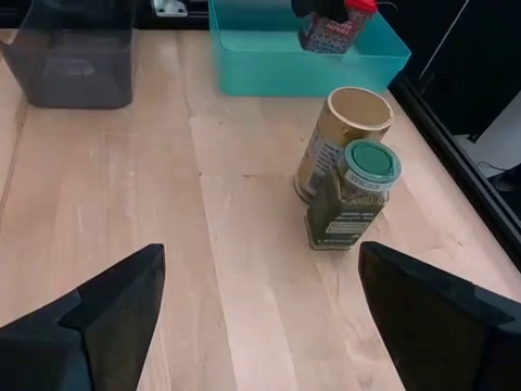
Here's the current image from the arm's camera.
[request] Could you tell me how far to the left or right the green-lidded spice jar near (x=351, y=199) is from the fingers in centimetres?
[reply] right: 9 cm
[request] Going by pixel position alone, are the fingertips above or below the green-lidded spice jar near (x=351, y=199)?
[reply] below
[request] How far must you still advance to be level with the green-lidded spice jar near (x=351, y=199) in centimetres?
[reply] 16 cm
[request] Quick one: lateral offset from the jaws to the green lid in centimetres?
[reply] right: 10 cm
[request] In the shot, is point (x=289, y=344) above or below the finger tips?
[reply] below
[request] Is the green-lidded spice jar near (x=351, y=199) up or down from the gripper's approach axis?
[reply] down
